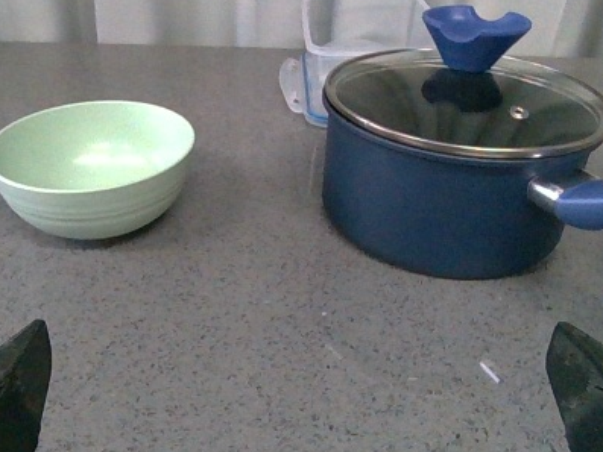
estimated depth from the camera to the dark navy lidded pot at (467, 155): 32.0cm
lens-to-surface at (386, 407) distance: 29.0cm
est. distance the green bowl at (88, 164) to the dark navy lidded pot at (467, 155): 27.0cm
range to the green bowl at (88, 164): 43.7cm
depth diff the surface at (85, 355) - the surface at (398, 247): -7.0cm
